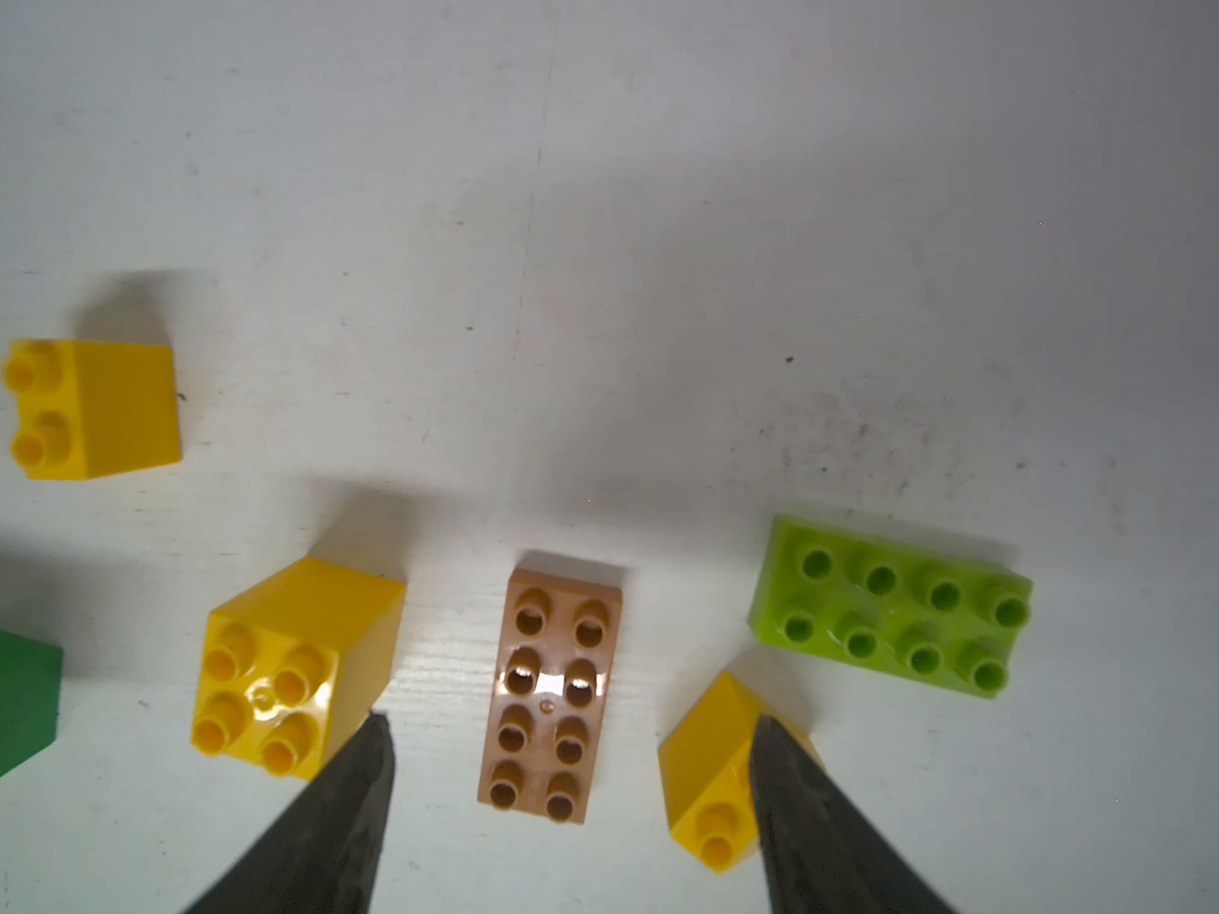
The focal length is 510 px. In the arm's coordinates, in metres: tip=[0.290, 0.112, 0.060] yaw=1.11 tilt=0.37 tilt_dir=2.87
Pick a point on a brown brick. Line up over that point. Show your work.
Brown brick: pixel (551, 689)
Where the gripper would land: (576, 637)
Gap right in the picture ≈ -0.006 m
Gap up in the picture ≈ -0.017 m
Picture right, in the arm's axes = (cos(yaw), sin(yaw)) = (cos(1.11), sin(1.11)) = (0.445, 0.896)
Picture up, in the arm's axes = (-sin(yaw), cos(yaw)) = (-0.896, 0.445)
Move = gap right * picture right + gap up * picture up = -0.006 * (0.445, 0.896) + (-0.017) * (-0.896, 0.445) = (0.013, -0.013) m
Target = tip + move = (0.290, 0.112) + (0.013, -0.013) = (0.303, 0.099) m
Length of the move = sqrt(0.013^2 + (-0.013)^2) = 0.018 m
Lined up to begin with (within 0.02 m)? 0.018 < 0.02, so yes
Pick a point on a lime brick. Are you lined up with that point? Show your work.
Lime brick: pixel (894, 605)
Where the gripper would land: (576, 637)
Gap right in the picture ≈ 0.085 m
Gap up in the picture ≈ 0.010 m
Picture right, in the arm's axes = (cos(yaw), sin(yaw)) = (cos(1.11), sin(1.11)) = (0.445, 0.896)
Picture up, in the arm's axes = (-sin(yaw), cos(yaw)) = (-0.896, 0.445)
Move = gap right * picture right + gap up * picture up = 0.085 * (0.445, 0.896) + 0.010 * (-0.896, 0.445) = (0.029, 0.081) m
Target = tip + move = (0.290, 0.112) + (0.029, 0.081) = (0.319, 0.193) m
Length of the move = sqrt(0.029^2 + 0.081^2) = 0.086 m
Lined up (within 0.02 m)? 0.086 >= 0.02, so no
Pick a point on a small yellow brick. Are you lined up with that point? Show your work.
Small yellow brick: pixel (708, 766)
Where the gripper would land: (576, 637)
Gap right in the picture ≈ 0.034 m
Gap up in the picture ≈ -0.026 m
Picture right, in the arm's axes = (cos(yaw), sin(yaw)) = (cos(1.11), sin(1.11)) = (0.445, 0.896)
Picture up, in the arm's axes = (-sin(yaw), cos(yaw)) = (-0.896, 0.445)
Move = gap right * picture right + gap up * picture up = 0.034 * (0.445, 0.896) + (-0.026) * (-0.896, 0.445) = (0.038, 0.019) m
Target = tip + move = (0.290, 0.112) + (0.038, 0.019) = (0.328, 0.131) m
Length of the move = sqrt(0.038^2 + 0.019^2) = 0.042 m
Lined up (within 0.02 m)? 0.042 >= 0.02, so no
